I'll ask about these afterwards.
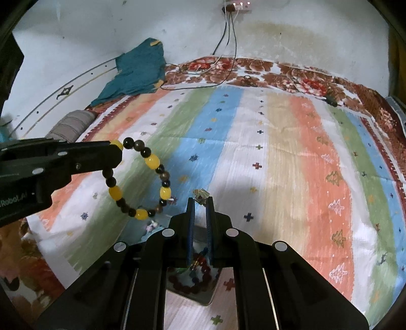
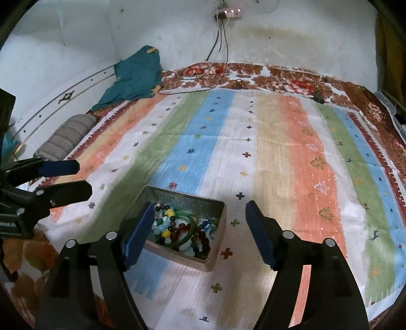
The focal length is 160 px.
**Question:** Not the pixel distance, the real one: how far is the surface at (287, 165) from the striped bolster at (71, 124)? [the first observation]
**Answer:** ~84.9 cm.

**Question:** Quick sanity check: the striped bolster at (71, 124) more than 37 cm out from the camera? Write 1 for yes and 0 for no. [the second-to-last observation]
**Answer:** 1

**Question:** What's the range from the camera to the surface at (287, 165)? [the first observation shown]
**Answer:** ~29.7 cm.

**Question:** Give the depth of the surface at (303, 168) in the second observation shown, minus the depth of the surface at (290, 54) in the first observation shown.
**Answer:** -32.1 cm.

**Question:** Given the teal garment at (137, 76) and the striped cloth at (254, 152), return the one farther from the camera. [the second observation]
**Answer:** The teal garment.

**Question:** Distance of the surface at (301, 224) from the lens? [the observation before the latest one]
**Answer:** ~21.3 cm.

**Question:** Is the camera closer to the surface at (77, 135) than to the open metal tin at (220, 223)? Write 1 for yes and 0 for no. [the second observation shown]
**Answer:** 0

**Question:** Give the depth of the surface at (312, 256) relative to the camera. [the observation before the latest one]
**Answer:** ~16.9 cm.

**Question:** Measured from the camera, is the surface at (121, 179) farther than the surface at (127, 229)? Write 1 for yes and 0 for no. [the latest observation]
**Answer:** 1

